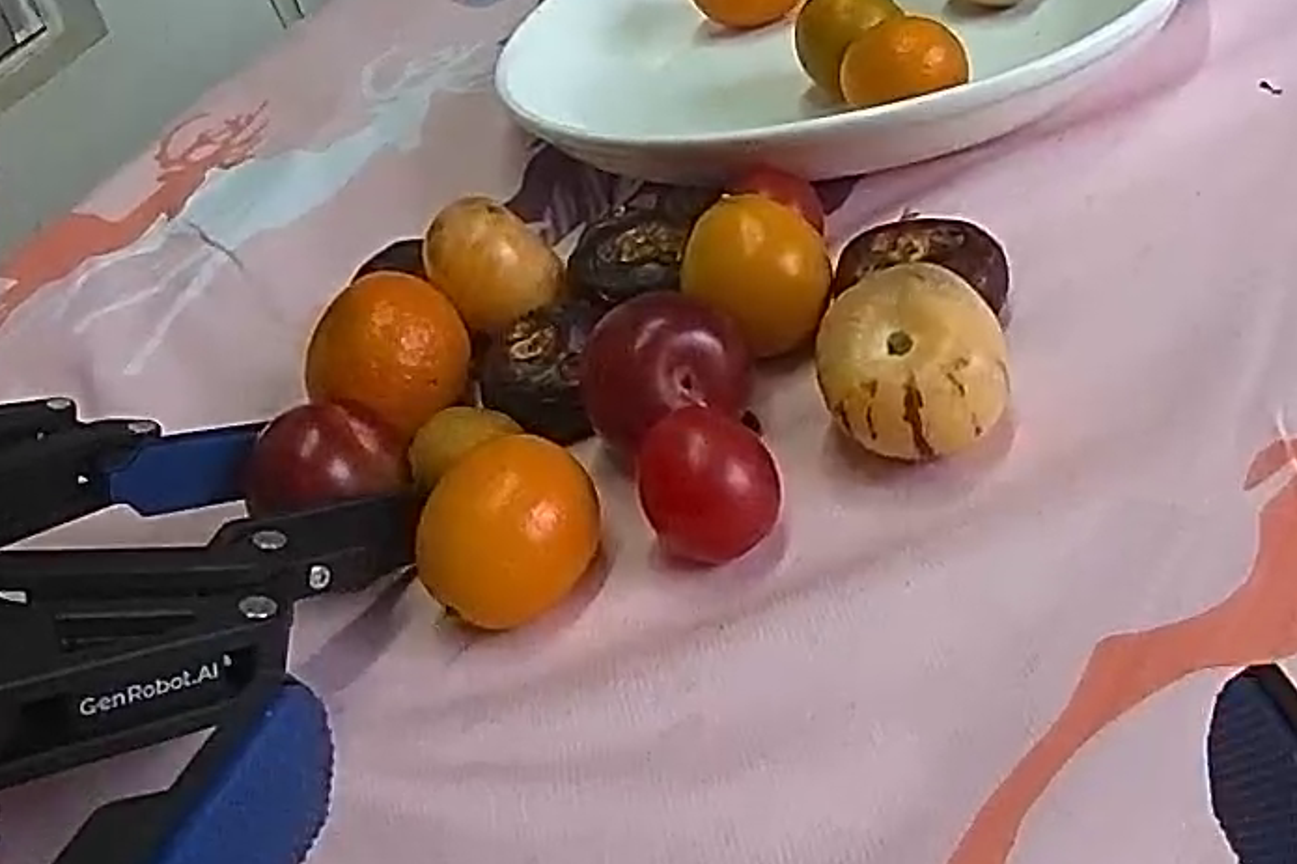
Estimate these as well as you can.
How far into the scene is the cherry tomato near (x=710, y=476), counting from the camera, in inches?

8.7 inches.

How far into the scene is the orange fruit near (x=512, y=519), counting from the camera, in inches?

8.7 inches.

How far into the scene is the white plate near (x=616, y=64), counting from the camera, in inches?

17.2 inches.

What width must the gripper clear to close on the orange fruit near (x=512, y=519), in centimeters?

3.6 centimeters.

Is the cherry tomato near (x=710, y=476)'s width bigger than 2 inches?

Nope.

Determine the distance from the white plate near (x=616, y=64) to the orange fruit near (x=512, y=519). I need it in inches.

10.3 inches.

